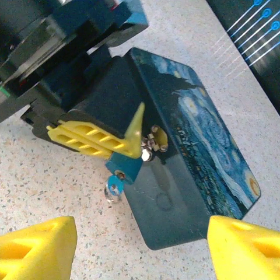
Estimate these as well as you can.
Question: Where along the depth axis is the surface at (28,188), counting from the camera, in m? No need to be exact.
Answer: I'd estimate 0.21 meters.

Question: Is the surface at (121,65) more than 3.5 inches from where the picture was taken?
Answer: yes

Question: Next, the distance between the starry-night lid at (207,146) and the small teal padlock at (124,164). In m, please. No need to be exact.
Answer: They're about 0.09 meters apart.

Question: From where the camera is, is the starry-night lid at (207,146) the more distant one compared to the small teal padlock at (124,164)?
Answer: yes

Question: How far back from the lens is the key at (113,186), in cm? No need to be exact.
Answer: Estimated at 16 centimeters.

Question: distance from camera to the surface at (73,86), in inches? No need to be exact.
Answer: 5 inches.

